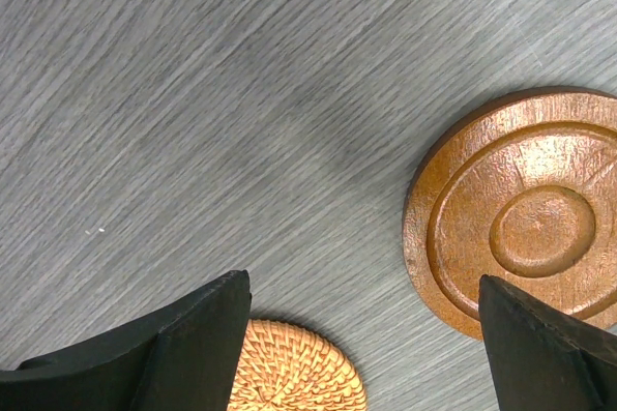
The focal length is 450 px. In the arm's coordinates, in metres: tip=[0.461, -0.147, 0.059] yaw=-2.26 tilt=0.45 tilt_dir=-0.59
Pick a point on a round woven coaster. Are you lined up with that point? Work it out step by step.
Round woven coaster: pixel (298, 405)
Where the gripper would land: (368, 232)
Gap right in the image ≈ -0.036 m
Gap up in the image ≈ -0.097 m
Image right, in the arm's axes = (cos(yaw), sin(yaw)) = (cos(-2.26), sin(-2.26)) = (-0.636, -0.772)
Image up, in the arm's axes = (-sin(yaw), cos(yaw)) = (0.772, -0.636)
Move = gap right * image right + gap up * image up = -0.036 * (-0.636, -0.772) + (-0.097) * (0.772, -0.636) = (-0.052, 0.089) m
Target = tip + move = (0.461, -0.147) + (-0.052, 0.089) = (0.409, -0.058) m
Length of the move = sqrt((-0.052)^2 + 0.089^2) = 0.103 m
Lined up (within 0.02 m)? 0.103 >= 0.02, so no
